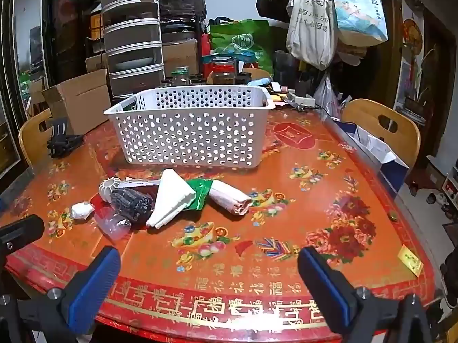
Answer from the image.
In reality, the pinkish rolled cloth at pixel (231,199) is 3.3cm wide.
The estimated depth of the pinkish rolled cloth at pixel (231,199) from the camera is 28.1cm.
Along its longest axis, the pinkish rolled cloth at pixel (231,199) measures 6.3cm.
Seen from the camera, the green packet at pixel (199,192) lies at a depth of 29.6cm.
